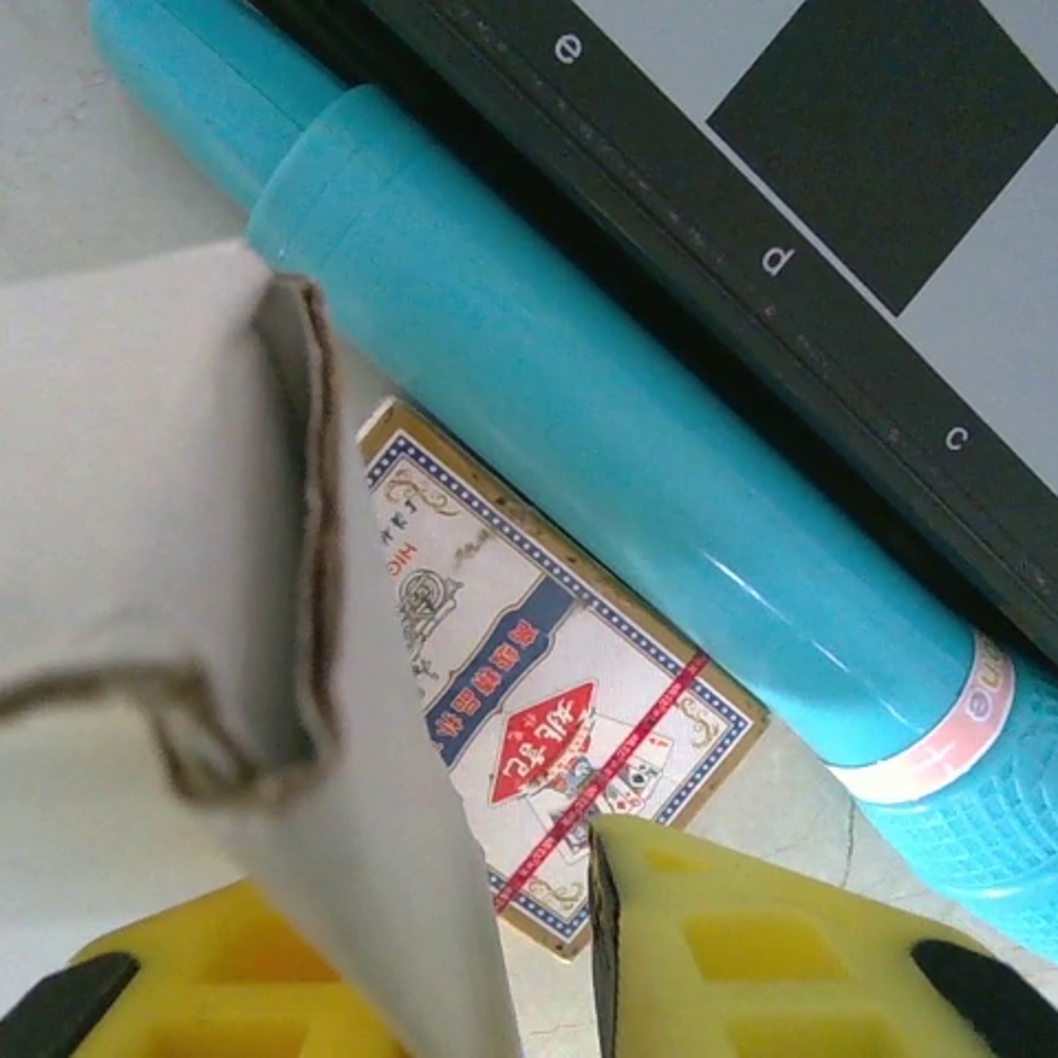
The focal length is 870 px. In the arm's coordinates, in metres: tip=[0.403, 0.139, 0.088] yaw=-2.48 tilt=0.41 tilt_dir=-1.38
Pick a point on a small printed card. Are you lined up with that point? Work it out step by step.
Small printed card: pixel (569, 706)
Spot straight below the gripper: (458, 710)
Gap right in the picture: about 0.020 m
Gap up in the picture: about 0.000 m
Picture right, in the arm's axes = (cos(yaw), sin(yaw)) = (cos(-2.48), sin(-2.48)) = (-0.789, -0.614)
Picture up, in the arm's axes = (-sin(yaw), cos(yaw)) = (0.614, -0.789)
Move = gap right * picture right + gap up * picture up = 0.020 * (-0.789, -0.614) + 0.000 * (0.614, -0.789) = (-0.016, -0.012) m
New position = tip + move = (0.403, 0.139) + (-0.016, -0.012) = (0.387, 0.127) m
Distance to move = sqrt((-0.016)^2 + (-0.012)^2) = 0.02000 m
Lined up (within 0.02 m)? 0.02000 >= 0.02, so no
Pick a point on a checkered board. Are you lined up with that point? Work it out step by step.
Checkered board: pixel (999, 166)
Spot straight below the gripper: (458, 710)
Gap right in the picture: about 0.077 m
Gap up in the picture: about 0.084 m
Picture right, in the arm's axes = (cos(yaw), sin(yaw)) = (cos(-2.48), sin(-2.48)) = (-0.789, -0.614)
Picture up, in the arm's axes = (-sin(yaw), cos(yaw)) = (0.614, -0.789)
Move = gap right * picture right + gap up * picture up = 0.077 * (-0.789, -0.614) + 0.084 * (0.614, -0.789) = (-0.009, -0.114) m
New position = tip + move = (0.403, 0.139) + (-0.009, -0.114) = (0.394, 0.025) m
Distance to move = sqrt((-0.009)^2 + (-0.114)^2) = 0.114 m
Lined up (within 0.02 m)? 0.114 >= 0.02, so no
